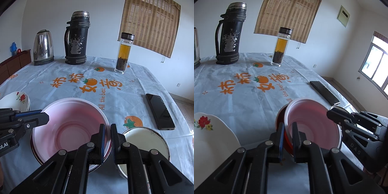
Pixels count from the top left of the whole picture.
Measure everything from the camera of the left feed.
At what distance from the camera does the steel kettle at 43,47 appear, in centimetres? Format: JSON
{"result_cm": 46.8}
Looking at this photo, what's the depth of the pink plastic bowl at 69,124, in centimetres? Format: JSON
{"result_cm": 16.5}
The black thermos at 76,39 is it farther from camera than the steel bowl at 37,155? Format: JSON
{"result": true}
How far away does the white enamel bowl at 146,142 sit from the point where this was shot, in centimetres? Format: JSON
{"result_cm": 14.2}
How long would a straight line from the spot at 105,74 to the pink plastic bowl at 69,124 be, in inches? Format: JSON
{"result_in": 12.5}
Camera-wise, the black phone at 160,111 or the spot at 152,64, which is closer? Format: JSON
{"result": "black phone at 160,111"}
